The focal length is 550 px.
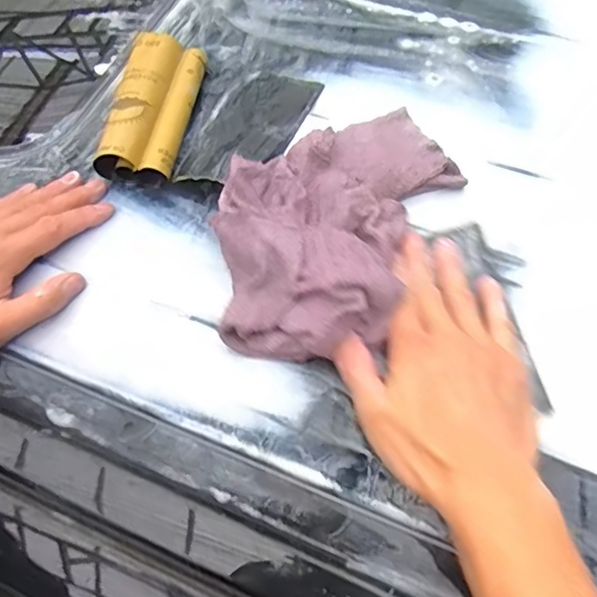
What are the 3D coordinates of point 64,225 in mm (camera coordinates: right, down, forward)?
(-163, -51, 381)

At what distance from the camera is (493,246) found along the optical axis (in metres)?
0.378

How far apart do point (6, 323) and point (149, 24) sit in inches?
12.42

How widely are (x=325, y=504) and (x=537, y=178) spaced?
0.285 m

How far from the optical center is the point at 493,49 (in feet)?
1.563

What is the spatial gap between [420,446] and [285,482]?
8.8 centimetres

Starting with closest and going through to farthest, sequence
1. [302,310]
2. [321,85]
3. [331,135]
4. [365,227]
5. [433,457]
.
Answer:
[433,457] → [302,310] → [365,227] → [331,135] → [321,85]

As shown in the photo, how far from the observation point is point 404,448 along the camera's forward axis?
291 mm

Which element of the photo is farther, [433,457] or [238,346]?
[238,346]

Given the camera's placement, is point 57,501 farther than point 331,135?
No

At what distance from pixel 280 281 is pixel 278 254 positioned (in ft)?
0.053

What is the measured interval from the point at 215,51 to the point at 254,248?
0.244m

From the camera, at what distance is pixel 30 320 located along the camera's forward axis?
35.6 cm

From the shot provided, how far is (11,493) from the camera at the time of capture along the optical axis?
1.081 ft

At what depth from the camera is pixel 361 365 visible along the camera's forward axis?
0.317 metres

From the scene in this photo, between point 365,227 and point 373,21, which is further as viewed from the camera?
point 373,21

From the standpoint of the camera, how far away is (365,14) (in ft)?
1.666

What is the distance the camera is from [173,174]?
408 millimetres

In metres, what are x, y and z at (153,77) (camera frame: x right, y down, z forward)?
(-0.115, -0.175, 0.431)

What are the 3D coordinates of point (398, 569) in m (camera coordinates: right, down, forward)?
(0.055, 0.151, 0.304)

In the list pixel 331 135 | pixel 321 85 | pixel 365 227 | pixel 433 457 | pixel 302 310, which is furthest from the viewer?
pixel 321 85

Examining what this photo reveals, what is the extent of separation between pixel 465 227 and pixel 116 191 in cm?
25.8

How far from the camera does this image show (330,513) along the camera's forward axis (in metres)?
0.317
